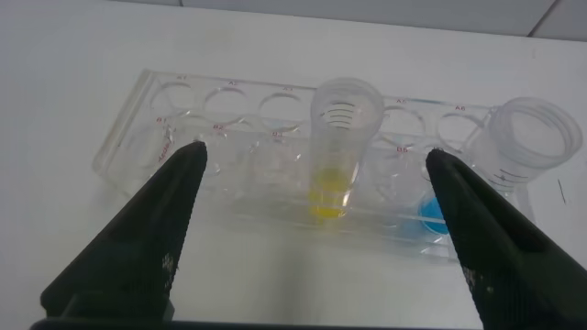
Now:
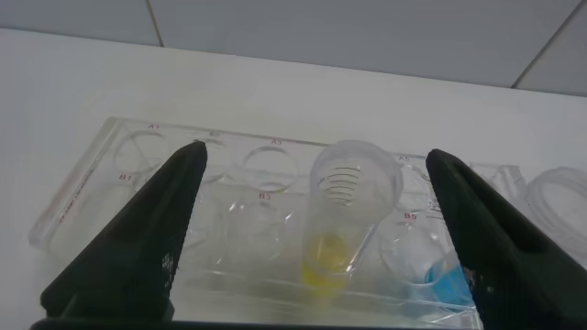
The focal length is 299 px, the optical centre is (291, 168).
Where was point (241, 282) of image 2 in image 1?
[260, 207]
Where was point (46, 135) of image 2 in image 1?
[90, 87]
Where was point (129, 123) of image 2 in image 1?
[160, 75]
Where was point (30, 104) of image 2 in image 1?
[74, 60]
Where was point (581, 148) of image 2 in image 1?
out of view
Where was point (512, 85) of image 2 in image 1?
[528, 34]
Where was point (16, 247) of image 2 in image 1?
[80, 177]
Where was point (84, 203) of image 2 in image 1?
[128, 144]
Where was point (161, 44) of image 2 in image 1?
[181, 4]
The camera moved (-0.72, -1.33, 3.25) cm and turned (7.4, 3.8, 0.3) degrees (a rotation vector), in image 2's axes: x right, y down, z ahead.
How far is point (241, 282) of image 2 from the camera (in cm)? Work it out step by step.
Match in image 1: (260, 207)
Lens distortion: small
Without the rotation = (260, 207) rotated by (-7.4, -3.8, -0.3) degrees = (239, 248)
Parallax in y = 248 - 282 = -34 px
Pixels from centre = 248 - 168 = 80 px
Depth = (focal length · move down - pixels from centre · move ahead) / parallax = (299 · (-1.33) - 80 · 3.25) / (-34) = (-397.67 - 260) / (-34) = -657.67 / (-34) = 19.3 cm
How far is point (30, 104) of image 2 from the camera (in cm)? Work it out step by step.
Match in image 1: (74, 60)
Lens distortion: small
Without the rotation = (74, 60) rotated by (-7.4, -3.8, -0.3) degrees = (51, 99)
Parallax in x = 51 - 30 = 21 px
Pixels from centre = 51 - 291 = -240 px
Depth = (focal length · move right - pixels from centre · move ahead) / parallax = (299 · (-0.72) - (-240) · 3.25) / 21 = (-215.28 - (-780)) / 21 = 564.72 / 21 = 26.9 cm
